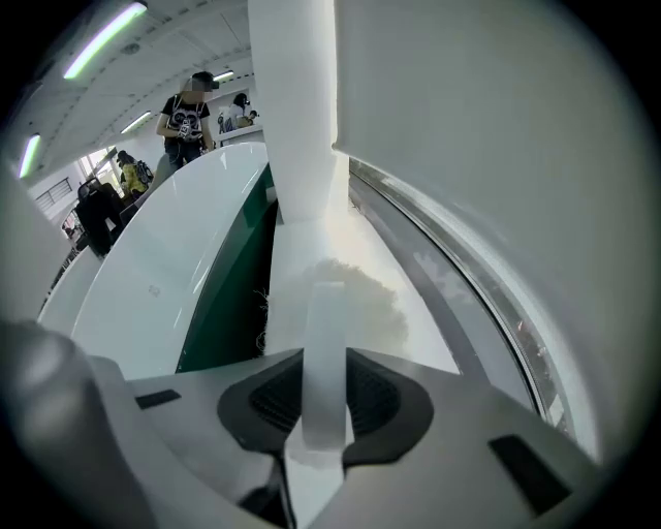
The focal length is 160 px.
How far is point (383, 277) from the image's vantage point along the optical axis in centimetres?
27.8

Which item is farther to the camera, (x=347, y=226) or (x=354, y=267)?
(x=347, y=226)

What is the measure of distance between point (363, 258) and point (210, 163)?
89.8cm

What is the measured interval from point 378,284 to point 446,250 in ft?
0.493

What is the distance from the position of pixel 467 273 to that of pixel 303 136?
43.4 centimetres

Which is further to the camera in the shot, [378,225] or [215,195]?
[215,195]

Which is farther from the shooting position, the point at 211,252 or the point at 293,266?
the point at 293,266

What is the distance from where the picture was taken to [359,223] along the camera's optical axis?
0.400m

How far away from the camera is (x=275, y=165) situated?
32.7cm

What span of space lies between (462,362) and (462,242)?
0.234m

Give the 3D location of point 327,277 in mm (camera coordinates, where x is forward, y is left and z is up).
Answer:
(290, 5, -14)

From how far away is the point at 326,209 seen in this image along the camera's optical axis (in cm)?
42.3

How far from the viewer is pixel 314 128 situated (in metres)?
0.283

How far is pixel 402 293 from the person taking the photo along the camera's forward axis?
0.828 ft

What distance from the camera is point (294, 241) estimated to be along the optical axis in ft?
1.211

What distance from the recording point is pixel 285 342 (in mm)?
218

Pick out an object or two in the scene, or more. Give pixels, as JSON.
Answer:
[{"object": "thin handle", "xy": [323, 340]}]

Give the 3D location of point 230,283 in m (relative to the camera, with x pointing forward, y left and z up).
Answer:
(0.280, 0.198, -0.028)
